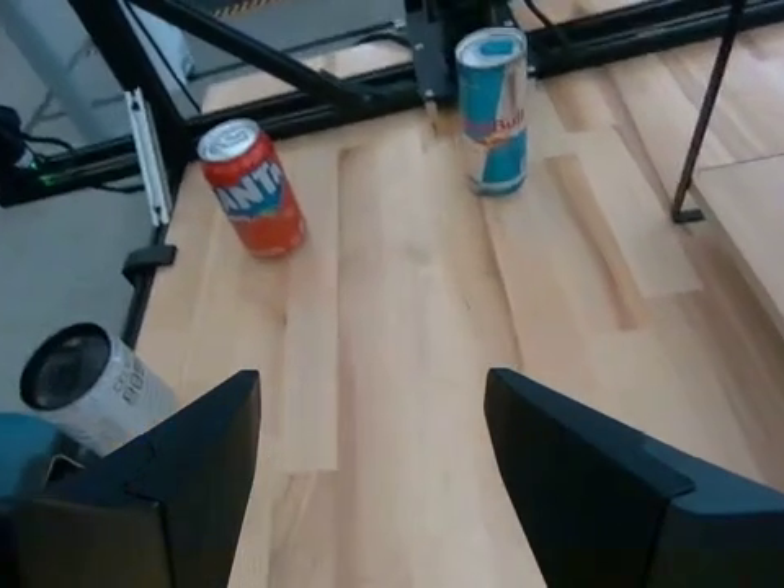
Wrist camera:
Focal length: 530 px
1. You're trying to reach the can seen at (244,172). Move left or right? Use a full sentence.
The lateral correction needed for the can seen at (244,172) is to the left.
2. What's the approach-axis offset to the can seen at (244,172) from the fingertips in millimeters? Roughly is fine. Use a full sentence.
Along where the gripper points, the separation between its tips and the can seen at (244,172) is 347 mm.
